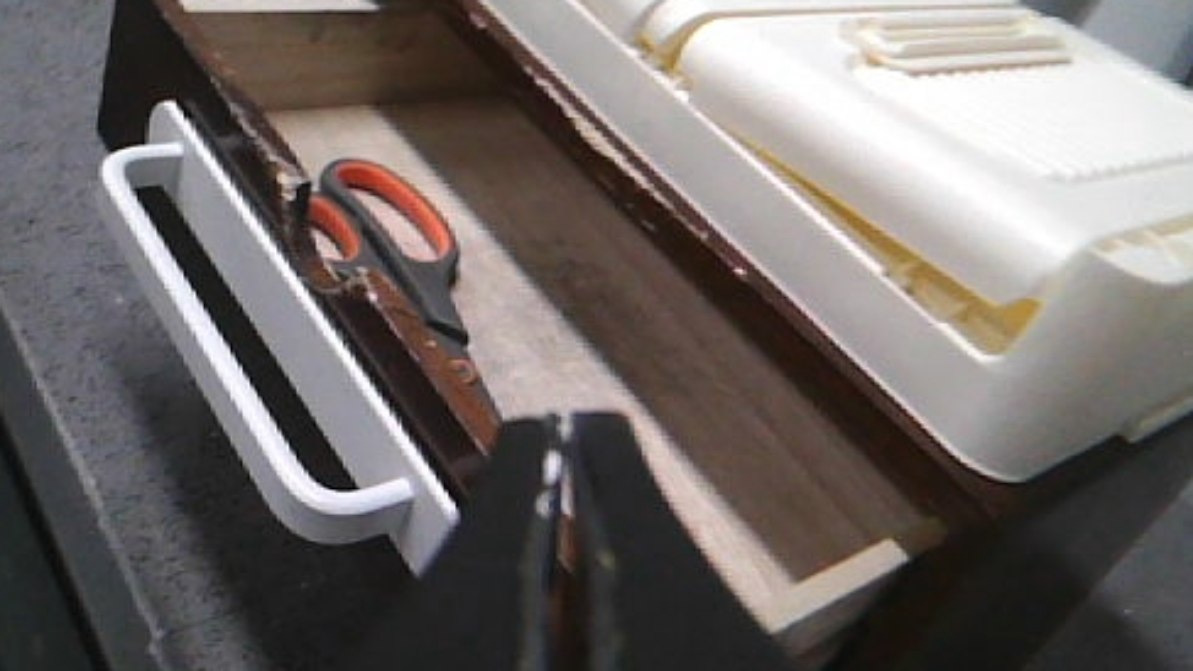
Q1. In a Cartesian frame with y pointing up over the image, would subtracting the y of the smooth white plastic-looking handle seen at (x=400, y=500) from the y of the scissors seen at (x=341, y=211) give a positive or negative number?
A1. positive

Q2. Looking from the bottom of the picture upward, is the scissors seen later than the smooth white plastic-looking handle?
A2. yes

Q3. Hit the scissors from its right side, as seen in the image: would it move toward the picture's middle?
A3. no

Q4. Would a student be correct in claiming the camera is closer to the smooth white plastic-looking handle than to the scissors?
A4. yes

